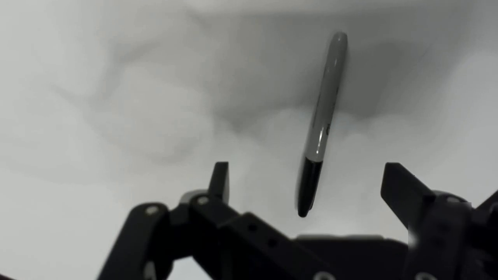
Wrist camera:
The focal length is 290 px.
Guess how far the pen is from the lens. Reply in plain English.
Looks like 20.0 centimetres.
How wide is the pen where the fingers would close on it? Reply in plain English.
1.4 centimetres, roughly.
What is the real-world size of the pen at its longest? Reply in plain English.
I make the pen about 14.2 centimetres.
